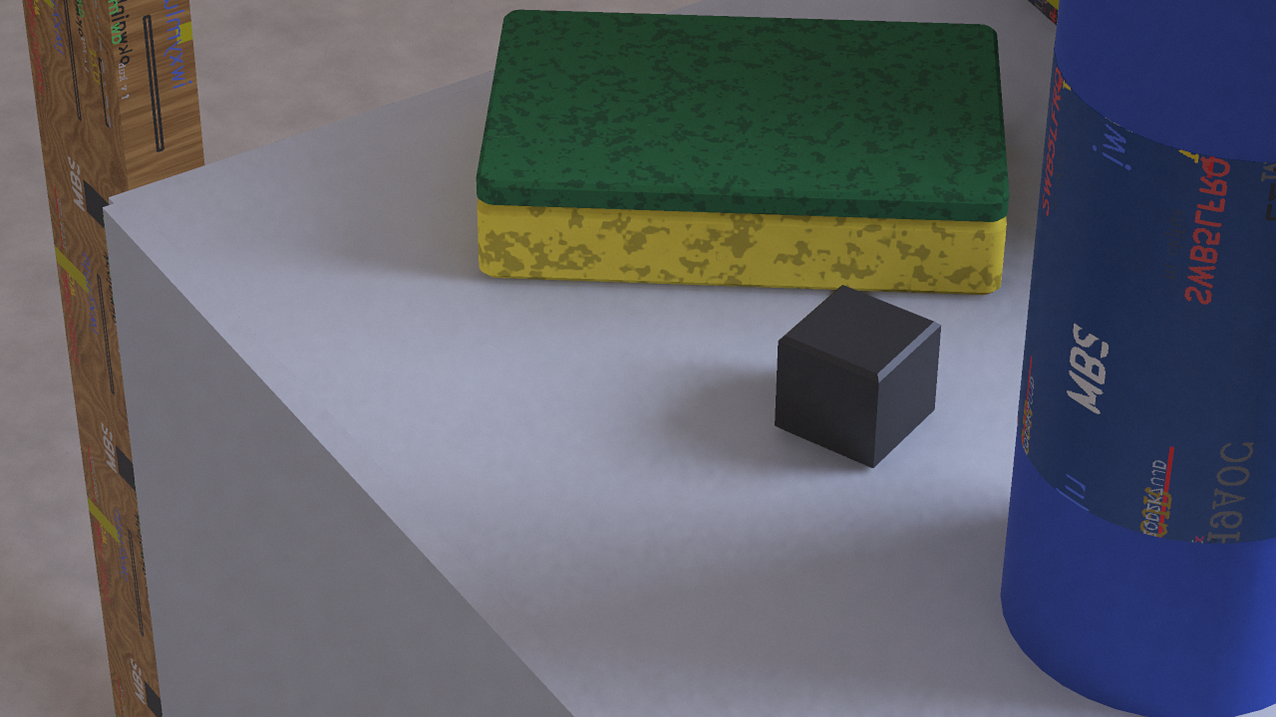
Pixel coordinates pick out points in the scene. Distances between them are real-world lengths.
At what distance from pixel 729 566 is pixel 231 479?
0.13 metres

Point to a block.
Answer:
(856, 375)

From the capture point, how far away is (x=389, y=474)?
1.935 ft

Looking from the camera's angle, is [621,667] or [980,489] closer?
[621,667]

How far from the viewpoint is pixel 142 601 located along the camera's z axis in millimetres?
2151

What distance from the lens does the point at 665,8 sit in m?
3.16

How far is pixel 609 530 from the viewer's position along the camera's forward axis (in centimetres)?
57.7

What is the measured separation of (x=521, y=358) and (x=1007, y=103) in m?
0.14

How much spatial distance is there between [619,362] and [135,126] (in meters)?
1.30

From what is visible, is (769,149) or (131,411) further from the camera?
(131,411)

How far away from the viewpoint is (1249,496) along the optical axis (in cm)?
50.7

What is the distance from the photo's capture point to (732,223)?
62.8cm

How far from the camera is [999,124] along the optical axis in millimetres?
644

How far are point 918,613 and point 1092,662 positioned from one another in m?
0.04

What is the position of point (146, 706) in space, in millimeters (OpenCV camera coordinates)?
(-352, 250, 2226)

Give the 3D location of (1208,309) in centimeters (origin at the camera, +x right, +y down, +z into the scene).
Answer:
(8.9, -0.8, 48.5)

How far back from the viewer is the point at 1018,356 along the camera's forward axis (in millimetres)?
621

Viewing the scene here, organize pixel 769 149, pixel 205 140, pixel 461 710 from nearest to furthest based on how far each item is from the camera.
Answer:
pixel 461 710 < pixel 769 149 < pixel 205 140
